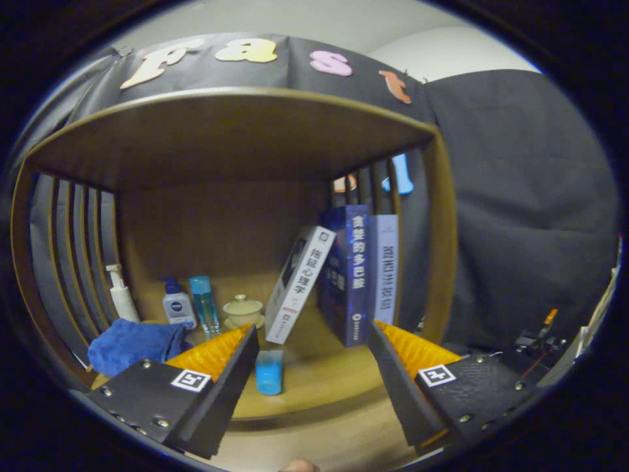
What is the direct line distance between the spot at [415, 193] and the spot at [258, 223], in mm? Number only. 610
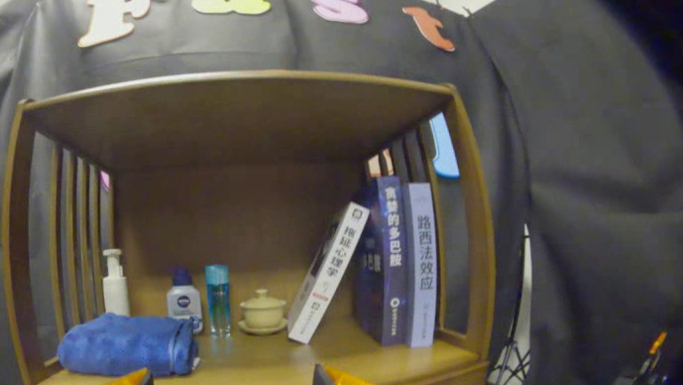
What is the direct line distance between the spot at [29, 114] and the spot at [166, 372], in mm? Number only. 410
